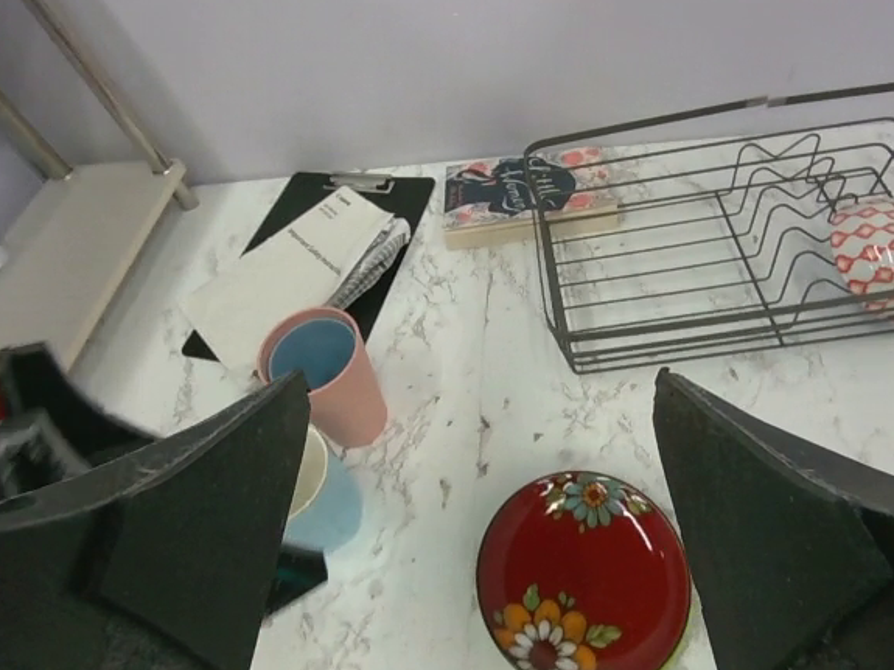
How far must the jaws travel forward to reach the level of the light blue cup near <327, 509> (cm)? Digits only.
9.8
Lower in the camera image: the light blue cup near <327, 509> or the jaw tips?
the light blue cup near <327, 509>
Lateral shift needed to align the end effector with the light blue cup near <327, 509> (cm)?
left: 11.8
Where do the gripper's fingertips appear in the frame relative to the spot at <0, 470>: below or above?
above
